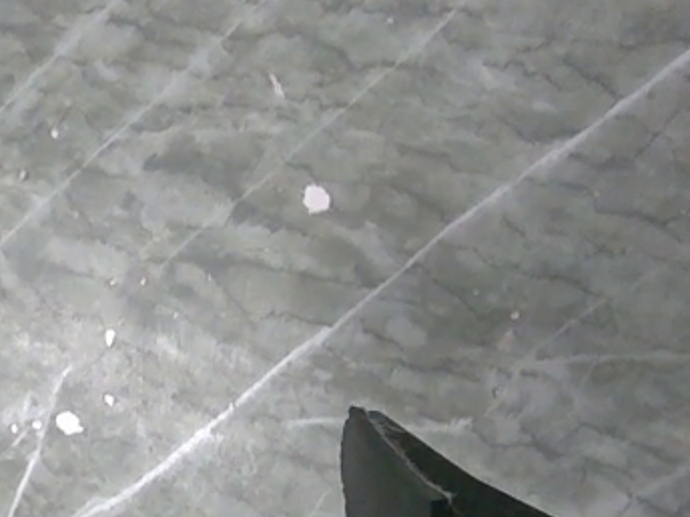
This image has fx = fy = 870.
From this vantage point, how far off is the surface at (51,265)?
0.237 m
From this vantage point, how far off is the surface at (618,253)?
0.210 m
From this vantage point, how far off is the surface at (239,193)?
0.226 m
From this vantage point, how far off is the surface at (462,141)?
0.215 m
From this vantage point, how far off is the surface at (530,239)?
0.213 m
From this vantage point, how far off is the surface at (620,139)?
0.209 m
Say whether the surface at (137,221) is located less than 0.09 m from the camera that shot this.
No
